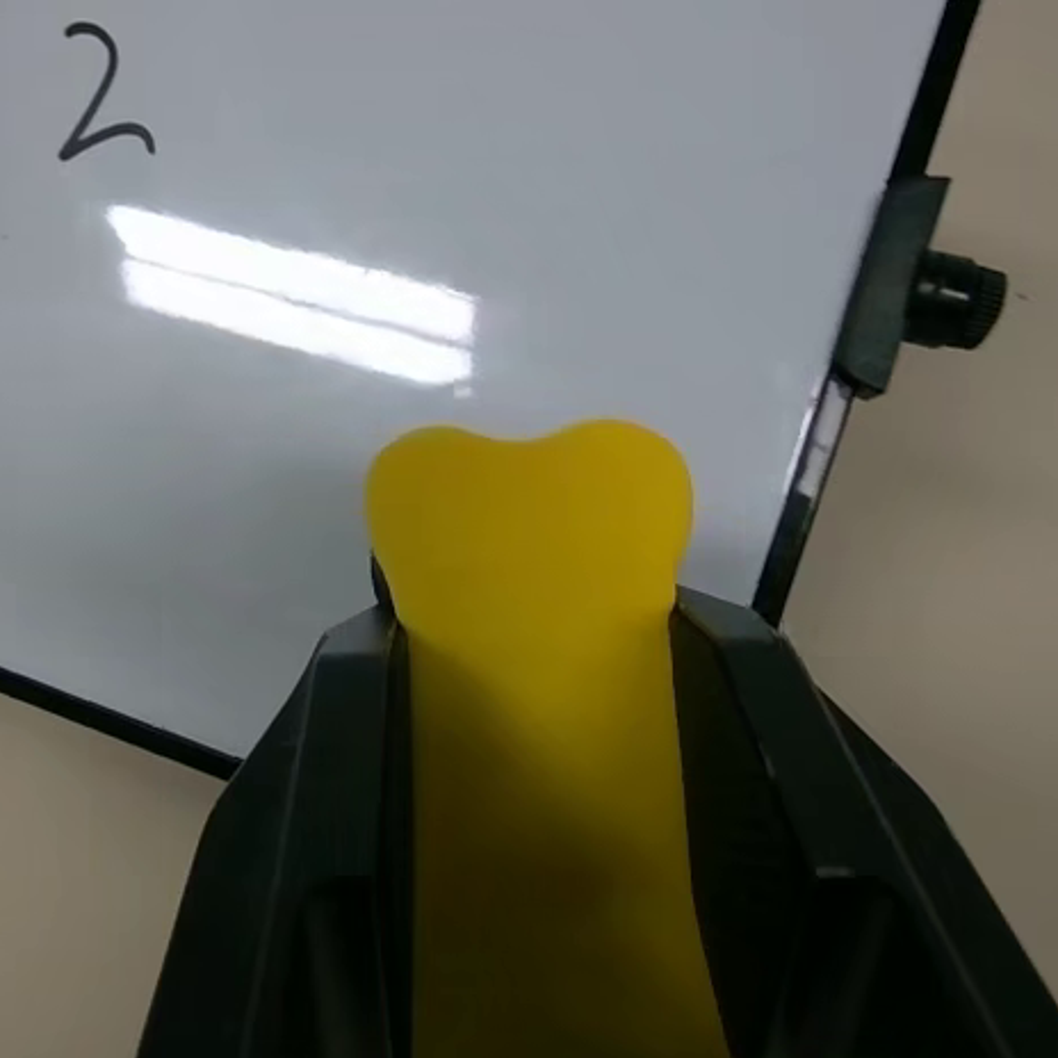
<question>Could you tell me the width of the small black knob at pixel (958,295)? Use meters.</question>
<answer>0.014</answer>
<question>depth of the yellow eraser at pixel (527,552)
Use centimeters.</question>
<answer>9.2</answer>
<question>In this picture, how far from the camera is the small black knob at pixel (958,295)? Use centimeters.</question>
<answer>14.0</answer>
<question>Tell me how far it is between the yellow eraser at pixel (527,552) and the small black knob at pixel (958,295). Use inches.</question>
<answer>3.8</answer>
